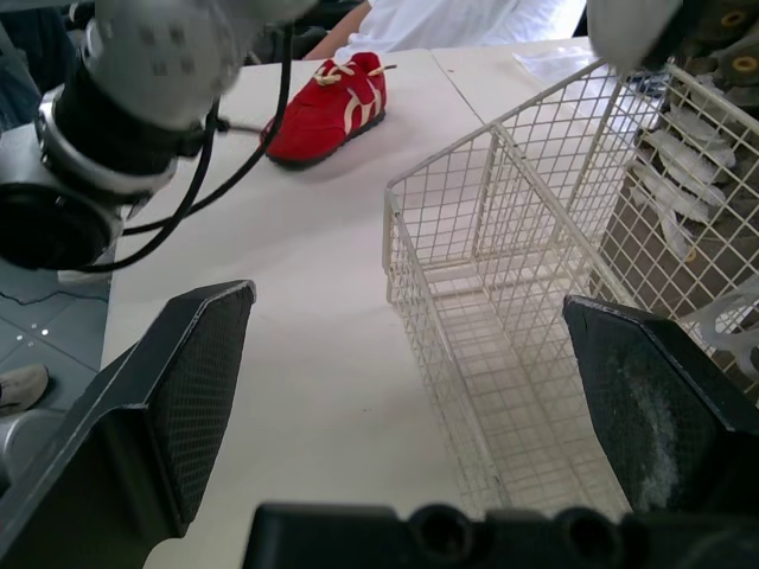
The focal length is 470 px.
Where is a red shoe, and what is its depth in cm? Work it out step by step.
Location: (340, 103)
Opposite edges: (304, 88), (352, 137)
Apparent size = √((352 − 304)² + (137 − 88)²) = 69 px
True size ≈ 6.8 cm
Depth = focal length × true size / apparent size = 470 × 6.8 / 69 = 46.3 cm
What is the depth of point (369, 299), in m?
0.346
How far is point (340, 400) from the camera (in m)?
0.288
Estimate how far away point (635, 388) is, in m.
0.075
